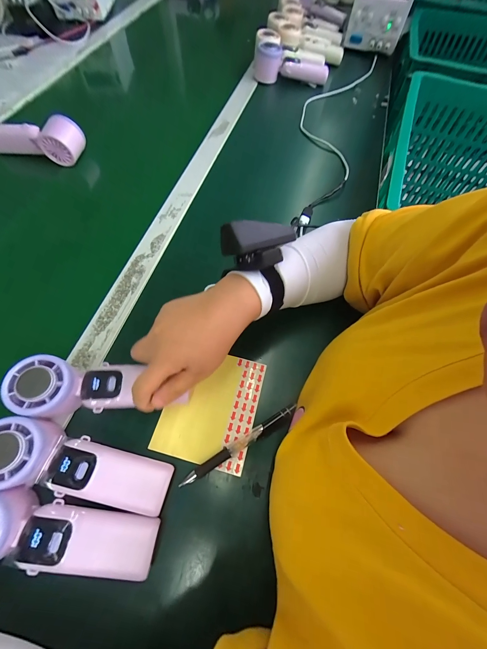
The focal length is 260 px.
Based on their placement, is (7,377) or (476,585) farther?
(7,377)

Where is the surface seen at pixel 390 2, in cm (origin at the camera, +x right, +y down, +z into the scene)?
(31.7, -69.5, 55.8)

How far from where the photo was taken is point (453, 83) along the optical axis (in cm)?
52.2

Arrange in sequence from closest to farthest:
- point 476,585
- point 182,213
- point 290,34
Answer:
point 476,585
point 182,213
point 290,34

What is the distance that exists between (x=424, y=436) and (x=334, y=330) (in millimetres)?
205

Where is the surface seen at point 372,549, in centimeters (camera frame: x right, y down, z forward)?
(7.1, 12.4, 14.2)

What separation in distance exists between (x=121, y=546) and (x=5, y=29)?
1.202 metres

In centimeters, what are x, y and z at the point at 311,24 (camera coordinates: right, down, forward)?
(17.6, -78.1, 67.4)

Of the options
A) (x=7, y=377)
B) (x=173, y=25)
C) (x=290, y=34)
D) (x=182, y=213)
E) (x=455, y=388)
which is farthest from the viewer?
(x=173, y=25)

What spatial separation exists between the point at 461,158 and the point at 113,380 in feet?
2.850

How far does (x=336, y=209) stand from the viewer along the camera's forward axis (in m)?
0.450

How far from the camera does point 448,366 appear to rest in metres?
0.170

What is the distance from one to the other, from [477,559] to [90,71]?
1.343 m

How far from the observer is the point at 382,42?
0.600 meters

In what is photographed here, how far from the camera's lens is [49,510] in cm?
21.9

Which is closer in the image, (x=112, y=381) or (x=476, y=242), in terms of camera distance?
(x=476, y=242)

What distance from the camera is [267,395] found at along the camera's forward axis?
0.383m

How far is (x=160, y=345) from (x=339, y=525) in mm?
182

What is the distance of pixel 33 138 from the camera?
0.449 m

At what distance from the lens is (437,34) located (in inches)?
27.24

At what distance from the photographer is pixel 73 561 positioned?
20.7 centimetres

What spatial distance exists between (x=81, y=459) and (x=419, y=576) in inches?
10.06

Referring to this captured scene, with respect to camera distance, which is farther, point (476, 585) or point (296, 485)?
point (296, 485)
